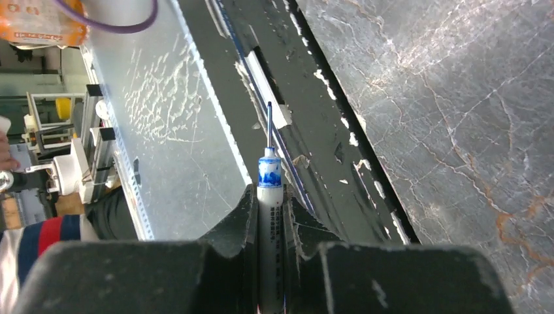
**depth from camera for the uncapped blue pen @ x=268, y=173**
11.6cm

**Farther one, the surface at x=422, y=294 or the surface at x=377, y=84?**
the surface at x=377, y=84

**If you measured from the camera, would the surface at x=15, y=184 or the surface at x=202, y=104 be closer?**
the surface at x=202, y=104

**In the actual world, the surface at x=154, y=201 is how far from the uncapped blue pen @ x=268, y=173?**
41.8cm

